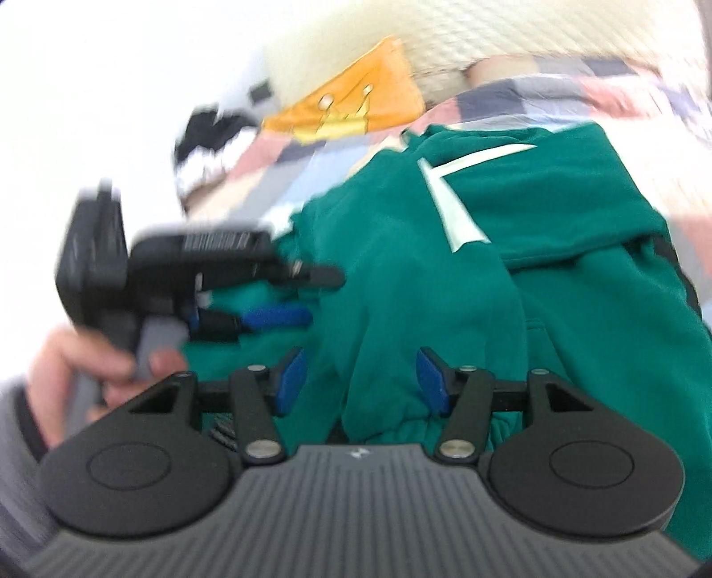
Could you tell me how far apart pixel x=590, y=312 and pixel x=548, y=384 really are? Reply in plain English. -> Estimated: 0.199m.
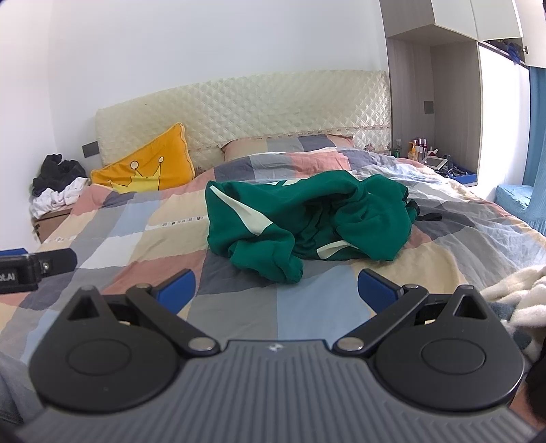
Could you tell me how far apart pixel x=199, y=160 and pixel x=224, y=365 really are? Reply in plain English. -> Estimated: 1.382m.
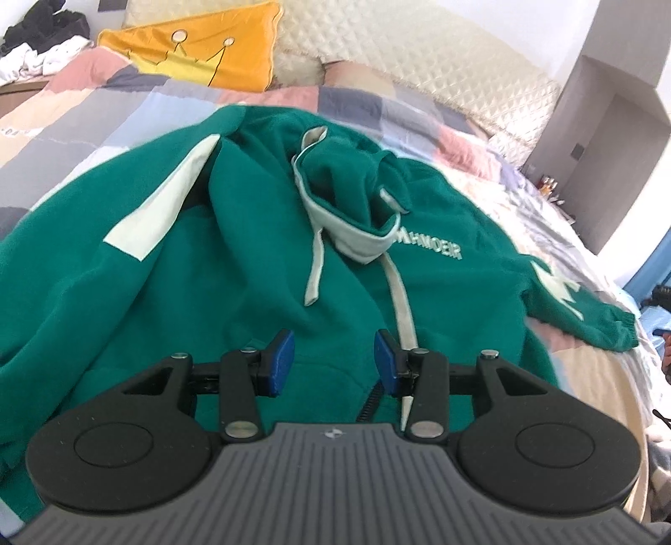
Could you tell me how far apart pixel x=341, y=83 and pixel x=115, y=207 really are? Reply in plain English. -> Estimated: 0.831m.
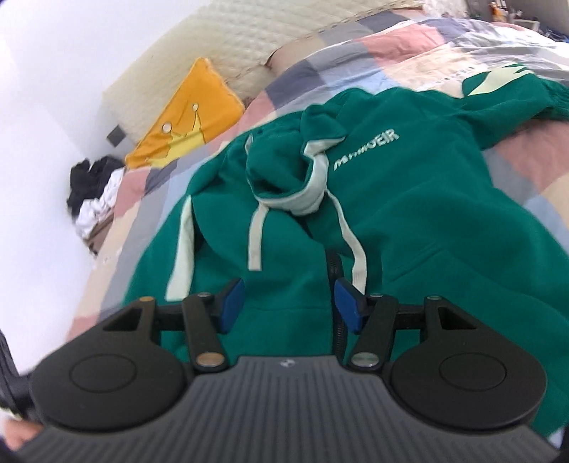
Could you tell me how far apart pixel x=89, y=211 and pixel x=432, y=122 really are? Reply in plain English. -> Estimated: 1.424m.
